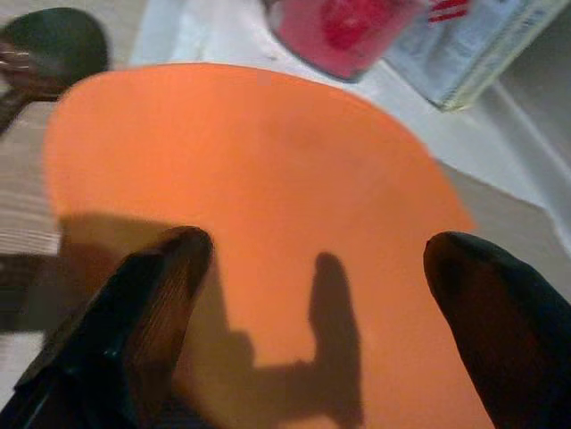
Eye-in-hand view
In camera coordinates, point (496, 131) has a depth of 0.42 m.
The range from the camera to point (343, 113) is 0.22 m.
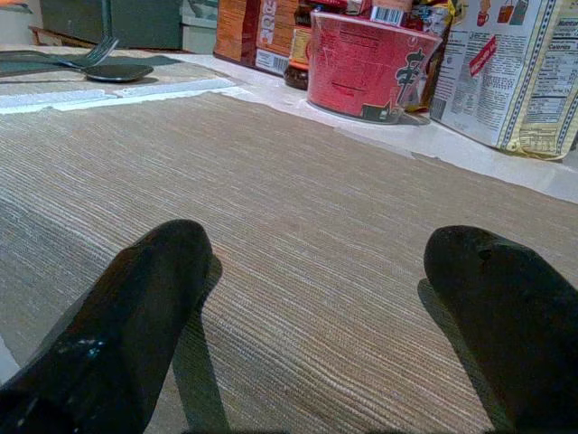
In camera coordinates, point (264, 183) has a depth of 0.17 m.
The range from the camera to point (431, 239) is 0.10 m.
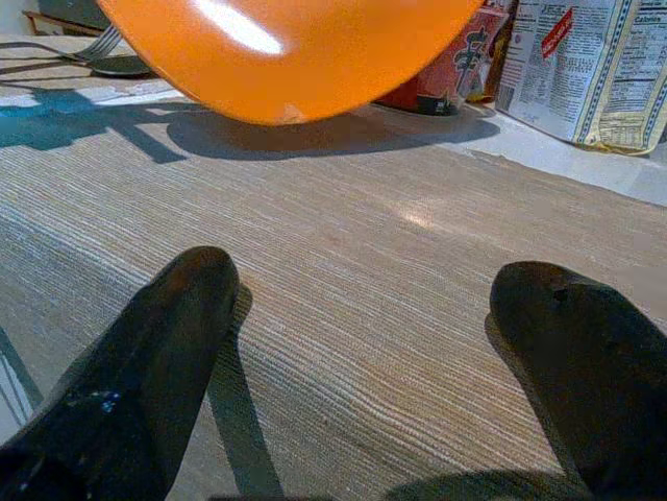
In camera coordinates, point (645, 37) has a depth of 0.30 m.
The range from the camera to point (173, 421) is 0.07 m.
